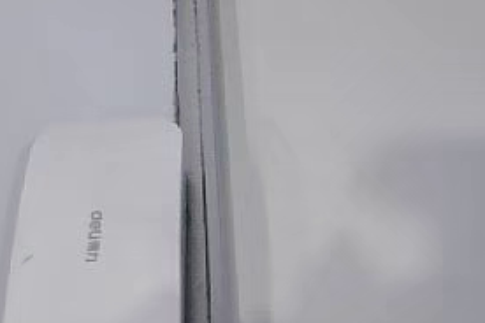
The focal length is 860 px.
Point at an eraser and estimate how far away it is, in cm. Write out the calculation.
Position in the image: (99, 267)
Edges: (10, 263), (183, 274)
Span in pixels = sqrt((183 - 10)^2 + (274 - 263)^2) = 173 px
Physical span ≈ 5.8 cm
Distance = focal length * physical span / span in pixels = 860 * 5.8 / 173 = 28.8 cm
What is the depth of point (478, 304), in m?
0.337
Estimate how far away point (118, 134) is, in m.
0.332
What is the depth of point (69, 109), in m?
0.390
